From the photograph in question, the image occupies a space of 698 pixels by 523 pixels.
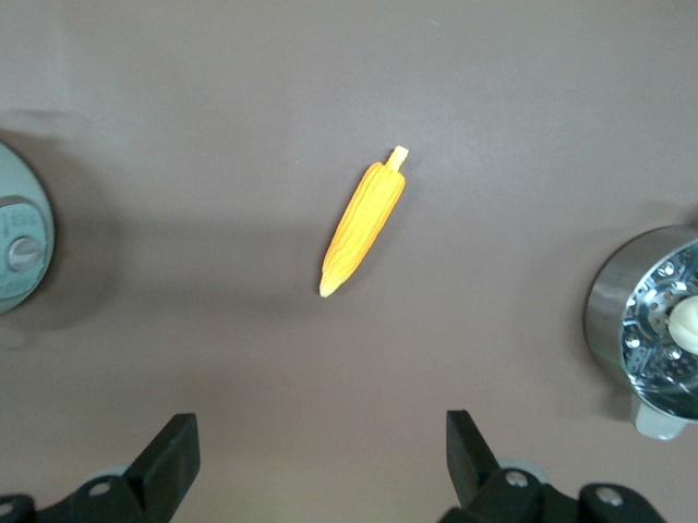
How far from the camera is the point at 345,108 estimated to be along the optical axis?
0.523 m

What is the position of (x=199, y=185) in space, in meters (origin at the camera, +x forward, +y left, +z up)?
(0.543, 0.197, 0.100)

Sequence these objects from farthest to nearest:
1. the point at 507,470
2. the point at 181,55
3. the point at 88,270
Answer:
1. the point at 88,270
2. the point at 181,55
3. the point at 507,470

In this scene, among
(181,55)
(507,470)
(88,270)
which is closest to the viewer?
(507,470)

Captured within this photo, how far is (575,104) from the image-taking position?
519 mm

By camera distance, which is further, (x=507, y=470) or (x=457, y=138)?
(x=457, y=138)

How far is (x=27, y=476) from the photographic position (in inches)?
24.80

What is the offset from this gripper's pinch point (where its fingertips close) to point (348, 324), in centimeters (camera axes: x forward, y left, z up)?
(41.4, -0.6, -2.4)

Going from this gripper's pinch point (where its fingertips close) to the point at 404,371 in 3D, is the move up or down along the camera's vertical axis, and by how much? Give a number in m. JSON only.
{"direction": "down", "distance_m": 0.091}

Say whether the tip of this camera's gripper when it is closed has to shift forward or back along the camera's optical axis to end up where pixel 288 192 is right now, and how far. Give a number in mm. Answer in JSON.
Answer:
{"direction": "forward", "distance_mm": 380}

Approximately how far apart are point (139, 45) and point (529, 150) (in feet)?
1.640

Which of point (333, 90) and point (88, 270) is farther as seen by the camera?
point (88, 270)

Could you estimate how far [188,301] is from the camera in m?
0.573

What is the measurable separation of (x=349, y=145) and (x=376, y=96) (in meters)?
0.068

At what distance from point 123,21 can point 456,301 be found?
0.544m

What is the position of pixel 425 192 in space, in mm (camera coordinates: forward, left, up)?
(543, -95, 91)

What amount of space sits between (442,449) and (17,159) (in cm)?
67.5

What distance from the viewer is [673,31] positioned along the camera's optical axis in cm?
50.1

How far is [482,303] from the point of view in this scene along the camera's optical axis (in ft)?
1.869

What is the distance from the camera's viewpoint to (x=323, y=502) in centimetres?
63.3

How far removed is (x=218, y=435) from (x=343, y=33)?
1.871 feet

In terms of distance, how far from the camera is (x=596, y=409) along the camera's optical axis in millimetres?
599

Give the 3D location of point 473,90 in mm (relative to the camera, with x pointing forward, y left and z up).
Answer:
(517, -150, 213)

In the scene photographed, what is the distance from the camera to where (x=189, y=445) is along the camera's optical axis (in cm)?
14.3

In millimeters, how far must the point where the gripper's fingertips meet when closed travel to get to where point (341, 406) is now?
461

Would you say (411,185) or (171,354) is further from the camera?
(171,354)

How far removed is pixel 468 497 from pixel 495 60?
518 mm
